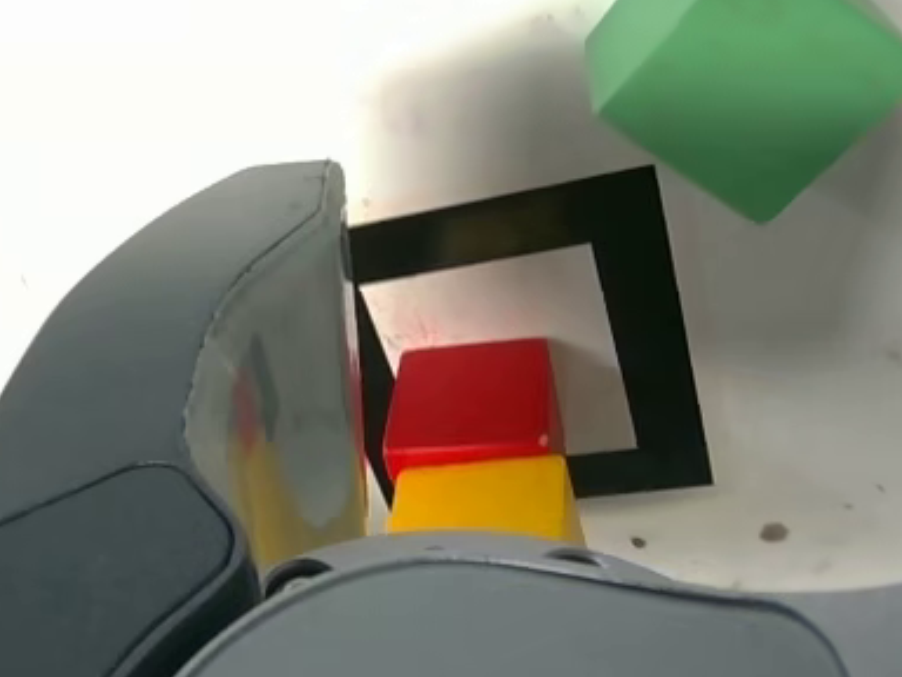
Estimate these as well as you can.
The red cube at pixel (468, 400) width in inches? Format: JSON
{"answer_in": 1.6}

